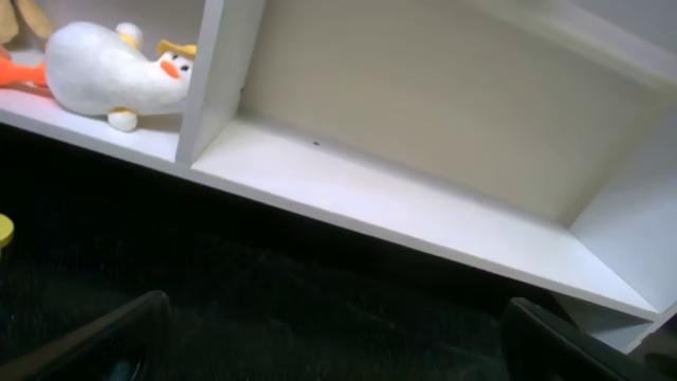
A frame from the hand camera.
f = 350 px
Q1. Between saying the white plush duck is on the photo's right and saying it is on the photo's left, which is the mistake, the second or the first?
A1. the first

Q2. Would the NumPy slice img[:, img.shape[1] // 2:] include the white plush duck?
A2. no

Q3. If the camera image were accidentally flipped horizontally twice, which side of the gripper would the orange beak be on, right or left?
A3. left

